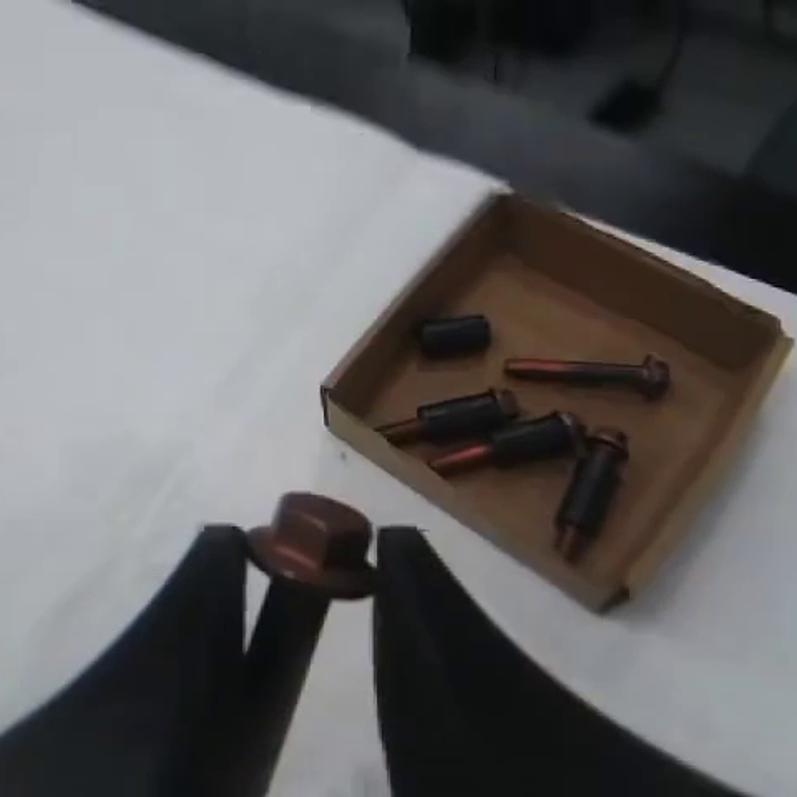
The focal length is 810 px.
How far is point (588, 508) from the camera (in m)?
0.353
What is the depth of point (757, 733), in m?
0.320
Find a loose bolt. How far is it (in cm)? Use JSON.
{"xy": [591, 374], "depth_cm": 39.4}
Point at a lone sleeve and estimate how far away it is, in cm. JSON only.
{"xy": [455, 332], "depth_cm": 40.4}
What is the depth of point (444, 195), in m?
0.470
